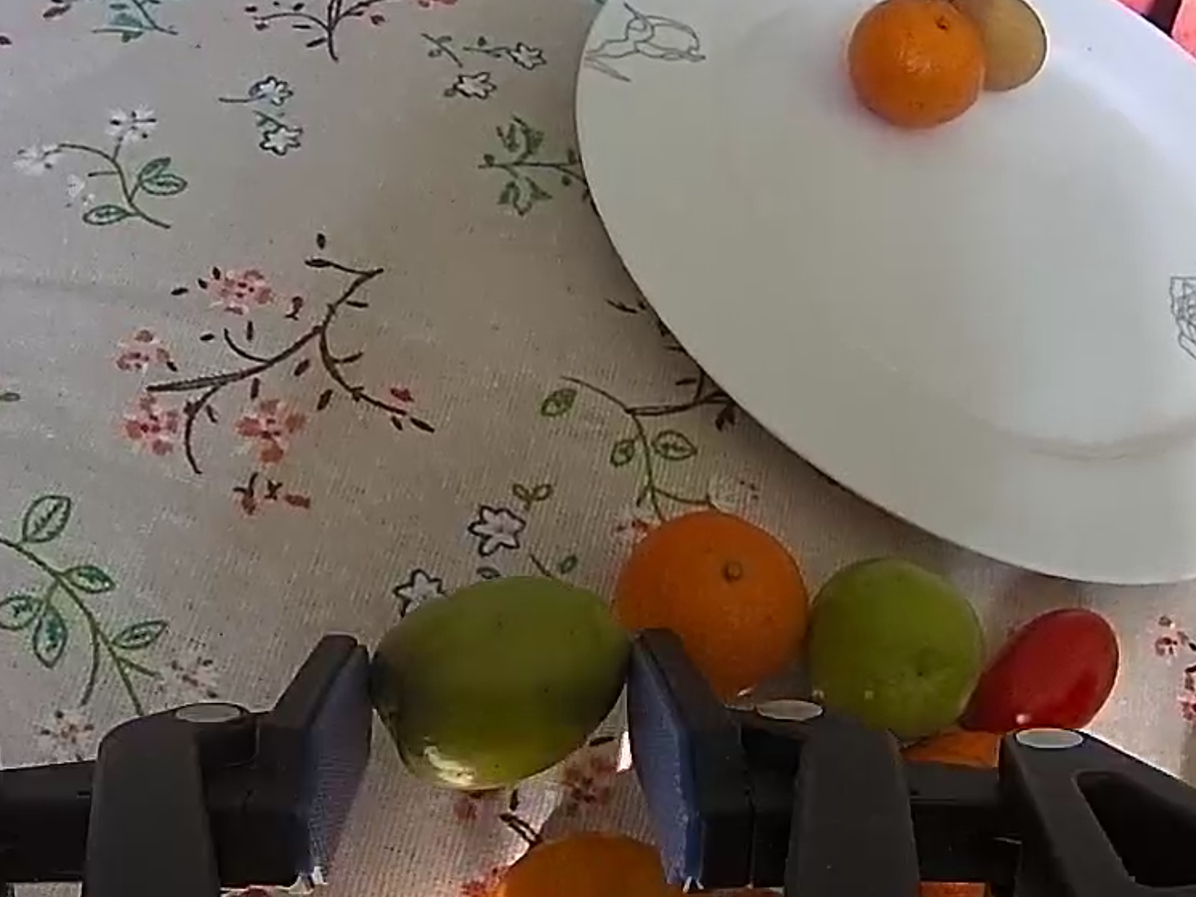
Panning a tight window horizontally from the orange at (715, 580) toward the green mango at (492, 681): is that a pan to the right or left?
left
To crop the green mango out of this picture while leaving the orange at (715, 580) in, which edge, left or right, should the crop come from?
left
To lose sight of the white plate at (1063, 326) as quickly as possible by panning, which way should the camera go, left or right?
left
